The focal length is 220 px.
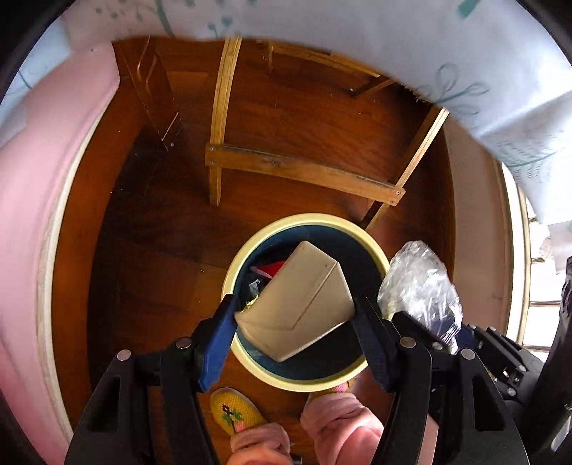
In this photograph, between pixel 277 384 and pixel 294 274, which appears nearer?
pixel 294 274

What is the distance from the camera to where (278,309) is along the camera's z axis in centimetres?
10.0

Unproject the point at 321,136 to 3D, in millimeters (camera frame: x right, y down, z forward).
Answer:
(82, -313, 578)

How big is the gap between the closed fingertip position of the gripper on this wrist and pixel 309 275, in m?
0.03

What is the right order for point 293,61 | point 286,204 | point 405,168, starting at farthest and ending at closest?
point 293,61
point 286,204
point 405,168

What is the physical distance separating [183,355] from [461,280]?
68.4 centimetres

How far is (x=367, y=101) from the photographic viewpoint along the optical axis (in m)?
0.65

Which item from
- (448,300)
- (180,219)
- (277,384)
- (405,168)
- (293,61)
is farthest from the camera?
(293,61)

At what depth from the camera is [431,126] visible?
30.7 cm

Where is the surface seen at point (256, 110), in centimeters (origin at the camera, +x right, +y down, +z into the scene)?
(-10.7, -38.7, 54.2)

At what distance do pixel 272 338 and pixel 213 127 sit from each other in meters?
0.37

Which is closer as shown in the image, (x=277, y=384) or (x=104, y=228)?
(x=277, y=384)

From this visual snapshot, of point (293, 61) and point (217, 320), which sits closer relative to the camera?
point (217, 320)

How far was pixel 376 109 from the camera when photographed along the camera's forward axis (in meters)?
0.65

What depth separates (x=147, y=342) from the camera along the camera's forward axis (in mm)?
409

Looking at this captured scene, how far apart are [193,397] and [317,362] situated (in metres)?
0.32

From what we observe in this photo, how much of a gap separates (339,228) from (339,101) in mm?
576

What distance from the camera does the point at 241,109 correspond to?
53.3 cm

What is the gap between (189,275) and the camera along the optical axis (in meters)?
0.46

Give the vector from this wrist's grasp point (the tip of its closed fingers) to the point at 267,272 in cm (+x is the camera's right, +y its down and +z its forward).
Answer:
(-4.4, 1.2, 25.2)

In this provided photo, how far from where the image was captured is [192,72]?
0.51m

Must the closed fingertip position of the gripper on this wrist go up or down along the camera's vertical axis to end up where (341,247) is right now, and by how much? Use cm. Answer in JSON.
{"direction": "up", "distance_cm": 3.1}

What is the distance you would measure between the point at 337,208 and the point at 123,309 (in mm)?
609

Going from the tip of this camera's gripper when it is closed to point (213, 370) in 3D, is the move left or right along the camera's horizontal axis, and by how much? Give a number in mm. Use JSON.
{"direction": "left", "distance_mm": 31}

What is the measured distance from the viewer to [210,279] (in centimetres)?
46.9

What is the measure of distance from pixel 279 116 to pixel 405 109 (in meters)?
0.56

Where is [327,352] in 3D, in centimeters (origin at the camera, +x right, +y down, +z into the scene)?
(5.6, 17.9, 33.3)
